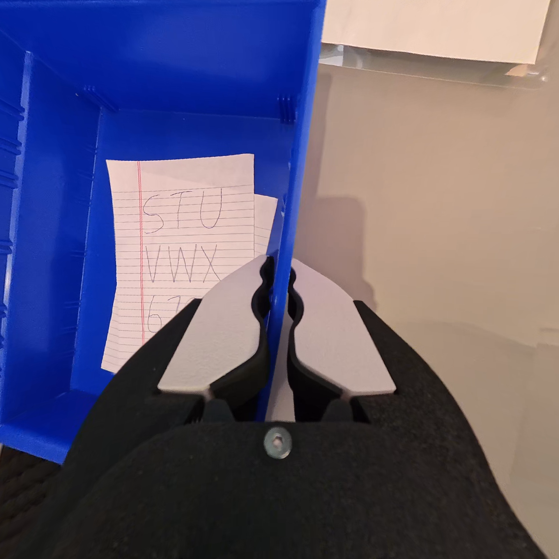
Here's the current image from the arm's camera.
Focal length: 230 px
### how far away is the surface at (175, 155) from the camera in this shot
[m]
0.198 metres

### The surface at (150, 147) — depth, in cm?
20.1 centimetres

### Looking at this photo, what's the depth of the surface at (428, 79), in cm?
16.9 centimetres

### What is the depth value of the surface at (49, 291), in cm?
19.2 centimetres

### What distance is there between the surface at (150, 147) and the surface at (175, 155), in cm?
2.4 centimetres

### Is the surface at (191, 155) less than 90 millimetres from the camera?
no

